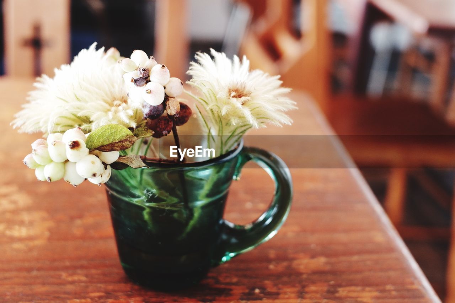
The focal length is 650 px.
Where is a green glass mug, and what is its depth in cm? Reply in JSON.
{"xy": [188, 216], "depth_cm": 40.4}
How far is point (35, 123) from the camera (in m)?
0.373
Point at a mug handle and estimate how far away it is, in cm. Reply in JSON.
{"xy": [267, 218], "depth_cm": 43.8}
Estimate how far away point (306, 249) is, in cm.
49.5
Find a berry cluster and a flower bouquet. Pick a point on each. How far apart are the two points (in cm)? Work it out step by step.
Berry cluster: pixel (69, 159), depth ≈ 33.5 cm
Flower bouquet: pixel (157, 164), depth ≈ 37.8 cm
Gap in the image plane ≈ 4.1 cm
Depth gap = 37.8 - 33.5 = 4.3 cm
Straight-line distance = sqrt(gap in the image plane^2 + depth gap^2) = sqrt(4.1^2 + 4.3^2) = 5.9 cm
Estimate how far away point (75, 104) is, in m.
0.367
